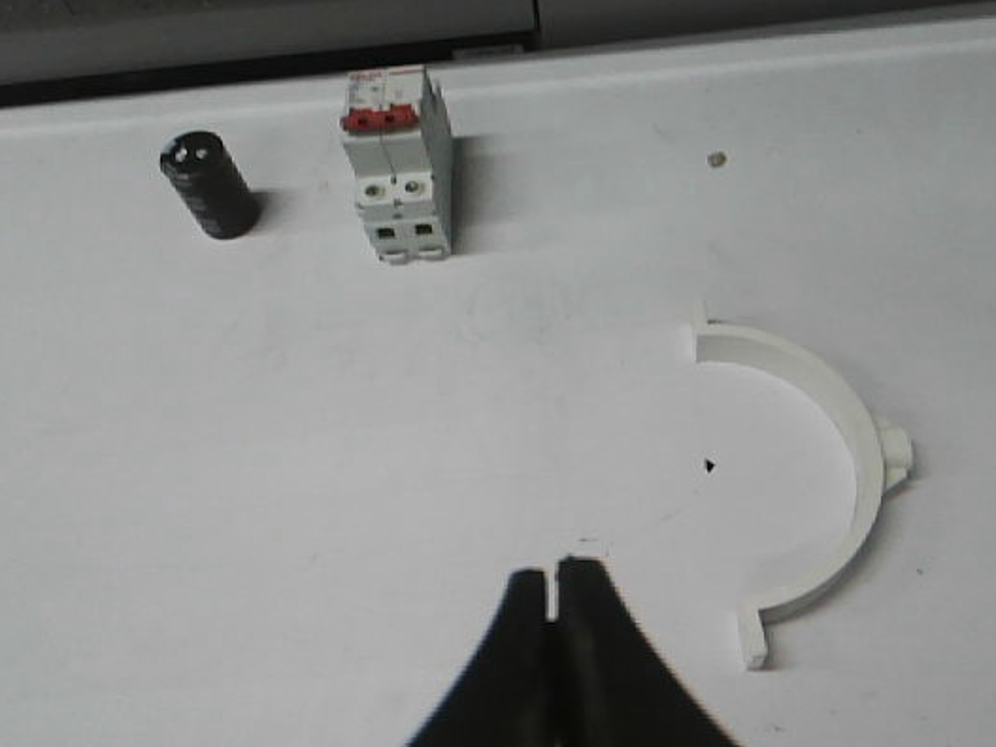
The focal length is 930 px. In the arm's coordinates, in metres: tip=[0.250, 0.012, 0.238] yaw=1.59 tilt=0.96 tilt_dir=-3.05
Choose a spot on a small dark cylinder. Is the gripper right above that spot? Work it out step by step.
Small dark cylinder: pixel (197, 161)
Going straight down, the gripper lands: below the image
Error right in the image ≈ -0.181 m
Error up in the image ≈ 0.285 m
Image right, in the arm's axes = (cos(yaw), sin(yaw)) = (cos(1.59), sin(1.59)) = (-0.019, 1.000)
Image up, in the arm's axes = (-sin(yaw), cos(yaw)) = (-1.000, -0.019)
Move = error right × image right + error up × image up = -0.181 × (-0.019, 1.000) + 0.285 × (-1.000, -0.019) = (-0.282, -0.186) m
New position = tip + move = (0.250, 0.012) + (-0.282, -0.186) = (-0.032, -0.174) m
Distance to move = √((-0.282)² + (-0.186)²) = 0.338 m
Lined up (within 0.02 m)? 0.338 ≥ 0.02, so no
